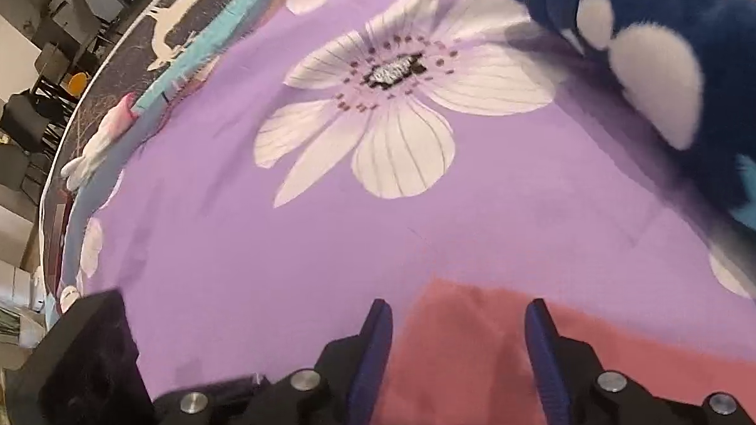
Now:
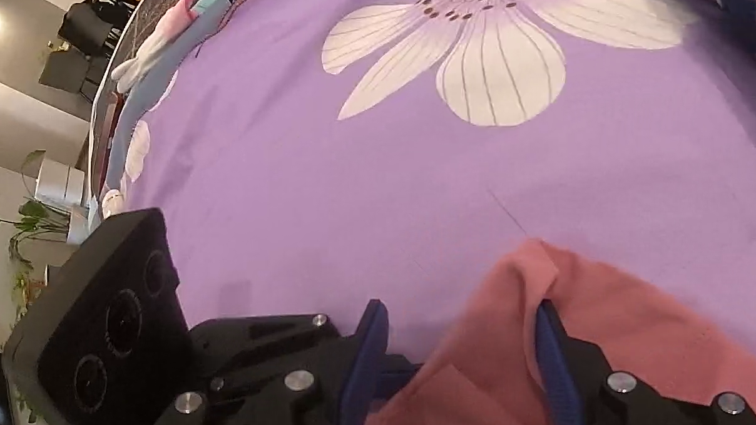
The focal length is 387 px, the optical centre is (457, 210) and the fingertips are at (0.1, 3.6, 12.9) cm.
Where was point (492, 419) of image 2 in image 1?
out of view
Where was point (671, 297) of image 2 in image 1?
[565, 306]
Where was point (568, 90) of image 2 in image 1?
[459, 158]
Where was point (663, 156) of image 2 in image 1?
[542, 197]
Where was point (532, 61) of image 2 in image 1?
[427, 139]
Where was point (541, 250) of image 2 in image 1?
[446, 286]
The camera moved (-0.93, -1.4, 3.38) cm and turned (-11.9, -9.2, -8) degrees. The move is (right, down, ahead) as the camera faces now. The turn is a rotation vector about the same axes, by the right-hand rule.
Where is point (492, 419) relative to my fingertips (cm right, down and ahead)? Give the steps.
Same point in image 1: out of view, so can't triangulate
Estimated depth ~ 12.4 cm
Right of the camera ~ 1.3 cm
Down from the camera ~ 7.5 cm
From the fingertips = (right, down, depth) - fingertips = (1.3, 7.5, 12.4) - (0.1, 3.6, 12.9) = (1.2, 3.9, -0.5) cm
Between the fingers? no
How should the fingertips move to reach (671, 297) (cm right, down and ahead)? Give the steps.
Same point in image 1: (565, 306)
Lens distortion: too large to triangulate
Estimated depth ~ 11.3 cm
Right of the camera ~ 7.2 cm
Down from the camera ~ 2.9 cm
From the fingertips = (right, down, depth) - fingertips = (7.2, 2.9, 11.3) - (0.1, 3.6, 12.9) = (7.1, -0.7, -1.6) cm
Between the fingers? no
